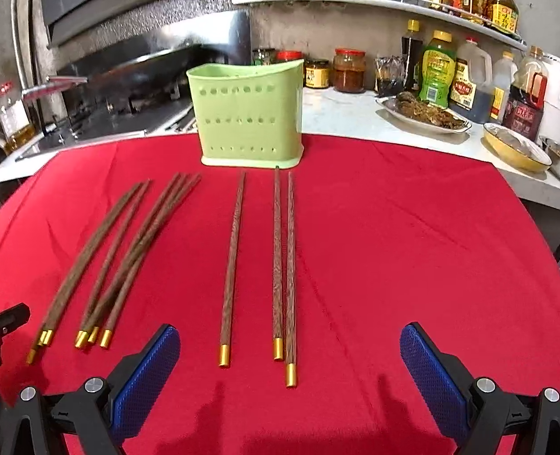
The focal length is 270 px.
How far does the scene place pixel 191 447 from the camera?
12.4cm

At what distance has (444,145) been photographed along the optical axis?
0.439 m

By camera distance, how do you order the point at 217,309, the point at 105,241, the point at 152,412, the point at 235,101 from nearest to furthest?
the point at 152,412 → the point at 217,309 → the point at 105,241 → the point at 235,101

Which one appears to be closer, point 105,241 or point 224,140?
point 105,241

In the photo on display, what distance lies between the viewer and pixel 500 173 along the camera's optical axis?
0.357 m

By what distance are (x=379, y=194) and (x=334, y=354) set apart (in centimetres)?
20.2

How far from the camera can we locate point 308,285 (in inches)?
8.56

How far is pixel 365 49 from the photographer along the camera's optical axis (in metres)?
0.659

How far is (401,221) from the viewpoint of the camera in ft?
0.887

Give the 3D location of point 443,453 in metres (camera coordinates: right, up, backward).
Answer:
(0.105, -0.143, -0.106)

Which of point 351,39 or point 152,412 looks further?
point 351,39

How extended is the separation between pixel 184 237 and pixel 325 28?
741 mm

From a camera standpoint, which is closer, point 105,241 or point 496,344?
point 496,344

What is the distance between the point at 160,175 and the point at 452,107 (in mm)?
787

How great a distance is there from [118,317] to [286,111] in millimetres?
284

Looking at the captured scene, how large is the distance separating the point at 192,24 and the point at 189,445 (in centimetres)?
99.6

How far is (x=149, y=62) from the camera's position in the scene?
50.6cm

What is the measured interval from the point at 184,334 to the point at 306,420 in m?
0.108

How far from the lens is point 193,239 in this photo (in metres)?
0.263

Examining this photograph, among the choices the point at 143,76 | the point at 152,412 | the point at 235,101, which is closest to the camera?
the point at 152,412

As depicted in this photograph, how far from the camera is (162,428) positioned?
0.431ft

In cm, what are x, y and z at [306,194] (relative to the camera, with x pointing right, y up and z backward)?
(3.0, 3.7, -31.1)

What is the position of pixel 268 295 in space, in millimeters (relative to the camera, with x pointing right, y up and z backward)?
(-9, -53, -211)
